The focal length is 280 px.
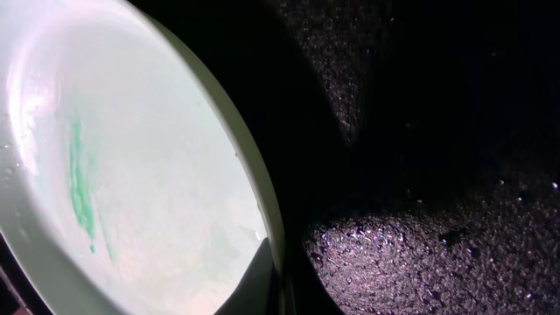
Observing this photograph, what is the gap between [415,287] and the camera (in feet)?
0.31

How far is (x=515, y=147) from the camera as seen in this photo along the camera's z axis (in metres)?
0.07

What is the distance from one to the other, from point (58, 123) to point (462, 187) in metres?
0.17

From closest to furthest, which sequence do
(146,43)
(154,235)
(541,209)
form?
(541,209) < (146,43) < (154,235)

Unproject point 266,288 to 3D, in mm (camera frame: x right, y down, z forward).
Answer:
(-2, 30, 64)

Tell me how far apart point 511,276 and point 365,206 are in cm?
4.4

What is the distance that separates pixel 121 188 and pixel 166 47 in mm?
74

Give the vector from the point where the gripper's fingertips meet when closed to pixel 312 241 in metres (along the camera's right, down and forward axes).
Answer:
(0.014, -0.003, 0.012)

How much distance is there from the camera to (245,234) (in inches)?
4.29

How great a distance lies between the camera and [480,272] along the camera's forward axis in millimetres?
84

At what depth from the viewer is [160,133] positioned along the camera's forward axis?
0.11 metres

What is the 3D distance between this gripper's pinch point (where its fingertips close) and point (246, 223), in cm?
1.9

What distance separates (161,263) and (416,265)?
11.3cm

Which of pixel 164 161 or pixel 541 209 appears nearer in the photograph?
pixel 541 209

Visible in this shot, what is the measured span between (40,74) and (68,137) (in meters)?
0.03

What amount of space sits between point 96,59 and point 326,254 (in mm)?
121

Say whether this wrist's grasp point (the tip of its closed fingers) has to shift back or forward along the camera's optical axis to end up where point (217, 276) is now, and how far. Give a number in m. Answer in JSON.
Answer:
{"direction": "forward", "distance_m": 0.030}

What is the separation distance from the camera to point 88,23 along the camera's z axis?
0.358ft

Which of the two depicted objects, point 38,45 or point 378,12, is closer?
point 378,12

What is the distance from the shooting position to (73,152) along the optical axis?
143mm

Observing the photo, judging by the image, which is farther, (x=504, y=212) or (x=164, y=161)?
(x=164, y=161)

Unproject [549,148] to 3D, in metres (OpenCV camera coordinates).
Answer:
(0.066, -0.002, 0.068)

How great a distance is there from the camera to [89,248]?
161 millimetres

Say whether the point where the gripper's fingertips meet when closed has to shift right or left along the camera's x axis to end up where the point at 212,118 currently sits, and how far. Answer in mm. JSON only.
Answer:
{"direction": "left", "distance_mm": 23}

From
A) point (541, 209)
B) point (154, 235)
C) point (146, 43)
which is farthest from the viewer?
point (154, 235)

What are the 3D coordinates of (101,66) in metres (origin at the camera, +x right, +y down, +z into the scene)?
(-0.073, -0.037, 0.117)

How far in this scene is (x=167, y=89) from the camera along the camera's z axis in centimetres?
10.5
